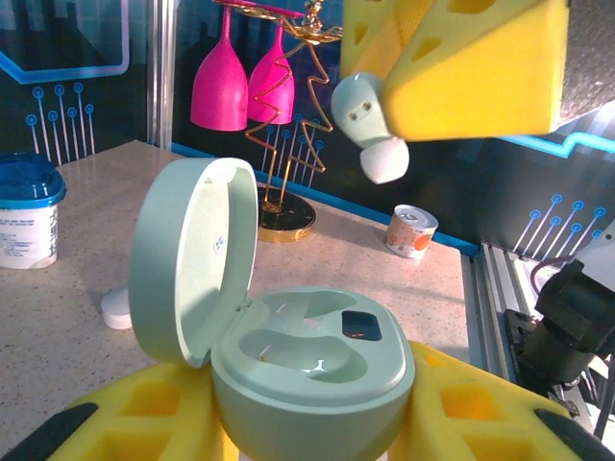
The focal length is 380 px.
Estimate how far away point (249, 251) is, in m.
0.108
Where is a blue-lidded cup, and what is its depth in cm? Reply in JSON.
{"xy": [33, 187], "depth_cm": 37.8}
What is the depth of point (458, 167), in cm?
69.3
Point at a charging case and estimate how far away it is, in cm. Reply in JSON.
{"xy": [312, 364], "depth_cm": 6.9}
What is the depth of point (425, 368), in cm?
7.2
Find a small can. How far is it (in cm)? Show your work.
Pixel: (413, 226)
Edges: (389, 223), (430, 240)
Span in the image = √((430 − 389)² + (240 − 223)²) = 44 px
Physical span ≈ 7.0 cm
Distance = focal length × physical span ÷ span in the image = 380 × 7.0 ÷ 44 = 60.5 cm
